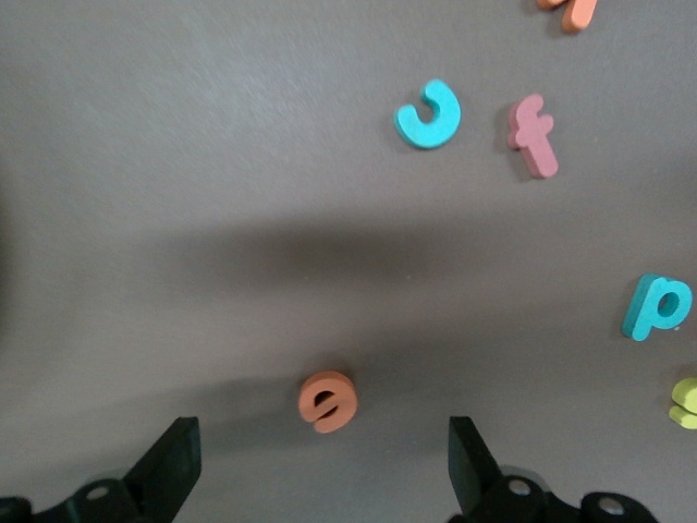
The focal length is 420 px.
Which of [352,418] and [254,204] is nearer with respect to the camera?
[254,204]

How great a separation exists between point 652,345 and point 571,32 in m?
0.150

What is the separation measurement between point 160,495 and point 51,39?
15.9 cm

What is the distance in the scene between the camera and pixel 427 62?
0.166m

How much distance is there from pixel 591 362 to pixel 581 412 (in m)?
0.027

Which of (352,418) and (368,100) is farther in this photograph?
(352,418)

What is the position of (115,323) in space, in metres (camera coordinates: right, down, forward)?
(-0.098, 0.023, 0.173)

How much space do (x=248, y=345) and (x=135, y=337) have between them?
0.153 feet

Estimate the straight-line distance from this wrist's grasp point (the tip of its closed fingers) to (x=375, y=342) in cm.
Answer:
4.2

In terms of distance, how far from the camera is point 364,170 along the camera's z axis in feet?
0.564

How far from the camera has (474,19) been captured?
6.49 inches

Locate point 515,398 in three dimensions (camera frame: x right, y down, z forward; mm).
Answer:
(79, 63, 202)

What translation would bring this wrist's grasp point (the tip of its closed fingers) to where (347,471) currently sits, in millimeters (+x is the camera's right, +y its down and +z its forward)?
(8, 35, 35)

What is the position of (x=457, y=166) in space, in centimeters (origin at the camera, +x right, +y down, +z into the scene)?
(4.4, -4.2, 17.6)

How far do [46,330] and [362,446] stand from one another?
14.5 cm

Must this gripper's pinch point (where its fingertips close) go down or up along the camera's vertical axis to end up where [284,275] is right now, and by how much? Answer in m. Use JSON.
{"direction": "up", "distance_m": 0.059}

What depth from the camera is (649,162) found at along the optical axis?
18.5cm

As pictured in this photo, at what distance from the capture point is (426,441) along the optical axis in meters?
0.201

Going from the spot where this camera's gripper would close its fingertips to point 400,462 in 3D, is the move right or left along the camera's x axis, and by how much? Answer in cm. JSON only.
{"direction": "right", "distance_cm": 3.4}

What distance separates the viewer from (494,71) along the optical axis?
0.557 ft

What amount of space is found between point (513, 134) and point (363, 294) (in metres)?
0.091

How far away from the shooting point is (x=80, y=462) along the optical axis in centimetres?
18.4

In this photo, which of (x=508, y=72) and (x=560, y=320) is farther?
(x=560, y=320)

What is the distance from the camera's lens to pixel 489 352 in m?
0.195

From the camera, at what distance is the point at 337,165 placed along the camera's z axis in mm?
170
